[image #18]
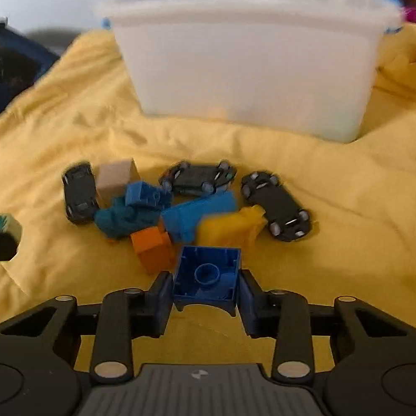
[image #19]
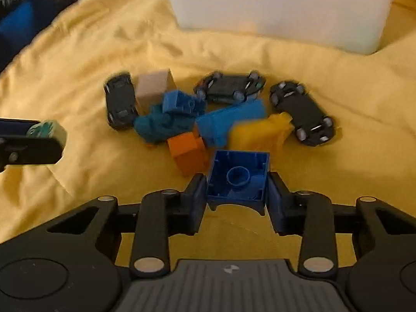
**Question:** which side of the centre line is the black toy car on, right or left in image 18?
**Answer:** right

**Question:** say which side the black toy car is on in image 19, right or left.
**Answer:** right

